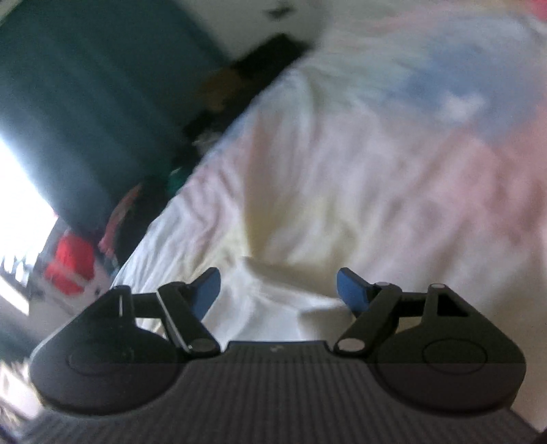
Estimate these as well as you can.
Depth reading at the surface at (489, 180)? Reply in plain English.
Roughly 0.158 meters.

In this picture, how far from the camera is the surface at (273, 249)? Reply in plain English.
It's 0.290 meters away.

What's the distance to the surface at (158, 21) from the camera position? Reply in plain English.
Somewhere near 1.284 meters.

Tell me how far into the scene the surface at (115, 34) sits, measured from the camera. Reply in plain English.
1.134 meters or so.

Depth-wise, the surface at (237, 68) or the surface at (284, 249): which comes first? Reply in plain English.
The surface at (284, 249) is nearer.

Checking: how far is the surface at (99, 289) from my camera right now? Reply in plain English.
1.083 meters or so.

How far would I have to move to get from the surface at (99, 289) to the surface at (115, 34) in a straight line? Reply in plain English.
Close to 1.671 meters.

